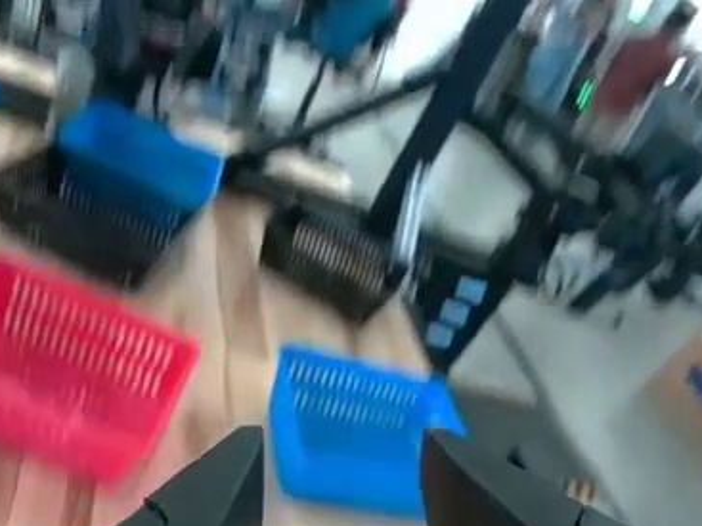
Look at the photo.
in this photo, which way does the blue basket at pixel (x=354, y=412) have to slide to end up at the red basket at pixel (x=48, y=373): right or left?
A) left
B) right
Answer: A
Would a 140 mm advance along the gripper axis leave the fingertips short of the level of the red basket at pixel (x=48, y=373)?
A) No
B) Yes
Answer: B
